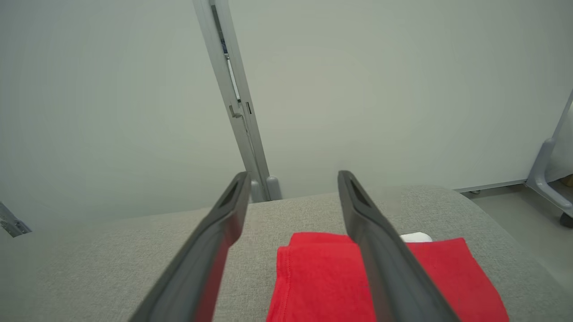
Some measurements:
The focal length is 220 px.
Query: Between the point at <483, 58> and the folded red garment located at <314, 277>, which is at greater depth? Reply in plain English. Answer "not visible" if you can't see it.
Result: The point at <483, 58>, I'd say.
